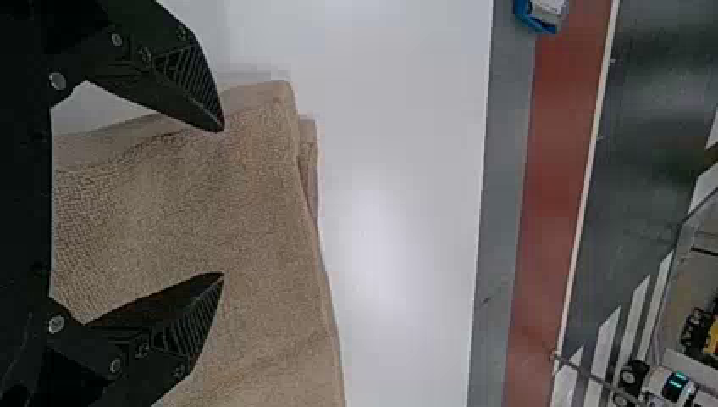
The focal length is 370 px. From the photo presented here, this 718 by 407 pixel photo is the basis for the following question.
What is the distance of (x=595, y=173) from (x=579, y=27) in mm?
1147

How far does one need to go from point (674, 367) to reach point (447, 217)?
7712mm

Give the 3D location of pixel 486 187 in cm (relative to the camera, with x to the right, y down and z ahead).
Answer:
(64.7, -7.5, 185.6)

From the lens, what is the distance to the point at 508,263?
2.210m

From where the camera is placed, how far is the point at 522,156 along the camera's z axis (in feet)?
6.564

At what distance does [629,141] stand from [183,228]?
369.4cm

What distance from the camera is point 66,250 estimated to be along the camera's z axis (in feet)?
0.587

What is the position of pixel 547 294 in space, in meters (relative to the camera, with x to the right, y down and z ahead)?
(1.410, 0.688, 2.725)

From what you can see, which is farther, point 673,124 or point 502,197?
point 673,124

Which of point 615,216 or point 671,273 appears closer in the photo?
point 615,216

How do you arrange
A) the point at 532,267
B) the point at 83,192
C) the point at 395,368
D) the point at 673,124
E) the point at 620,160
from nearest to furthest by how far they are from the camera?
the point at 83,192
the point at 395,368
the point at 532,267
the point at 620,160
the point at 673,124

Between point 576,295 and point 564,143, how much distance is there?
155.8cm

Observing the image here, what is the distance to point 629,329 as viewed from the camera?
4712mm

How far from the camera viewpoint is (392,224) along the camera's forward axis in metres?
0.347

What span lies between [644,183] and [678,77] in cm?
102.3

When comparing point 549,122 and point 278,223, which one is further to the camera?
point 549,122

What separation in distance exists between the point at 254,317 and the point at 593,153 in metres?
2.965

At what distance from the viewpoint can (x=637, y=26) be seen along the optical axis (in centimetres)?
254.5

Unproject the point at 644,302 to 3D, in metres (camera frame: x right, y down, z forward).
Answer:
(3.844, 1.355, 4.891)

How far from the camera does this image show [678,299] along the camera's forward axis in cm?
596.4

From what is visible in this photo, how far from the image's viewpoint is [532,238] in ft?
7.630

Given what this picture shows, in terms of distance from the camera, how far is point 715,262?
7.392 metres

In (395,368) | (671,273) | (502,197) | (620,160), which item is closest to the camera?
(395,368)
